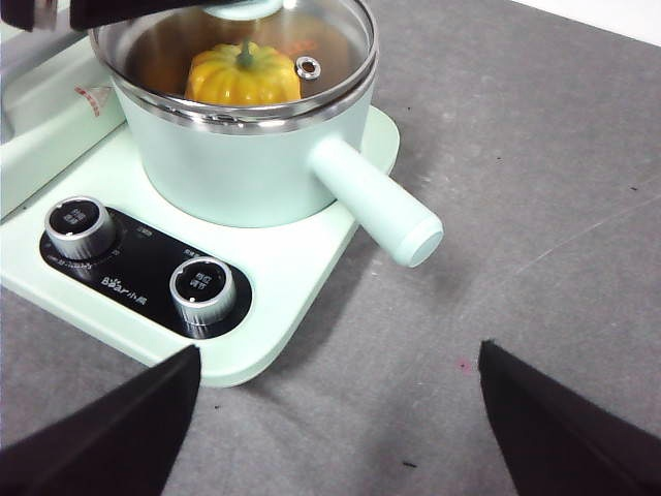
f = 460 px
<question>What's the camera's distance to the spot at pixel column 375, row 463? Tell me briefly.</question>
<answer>The depth of the spot at pixel column 375, row 463 is 276 mm.</answer>
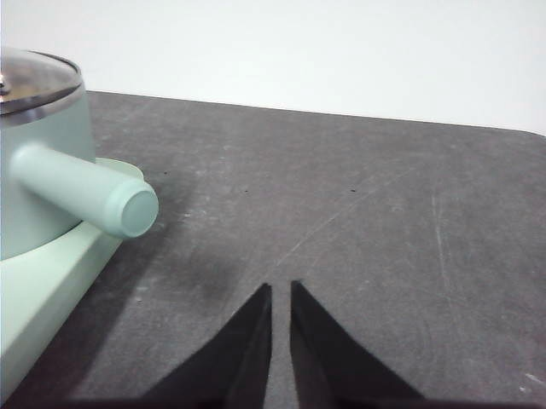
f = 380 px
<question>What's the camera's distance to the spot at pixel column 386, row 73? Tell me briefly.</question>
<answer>The depth of the spot at pixel column 386, row 73 is 670 mm.</answer>
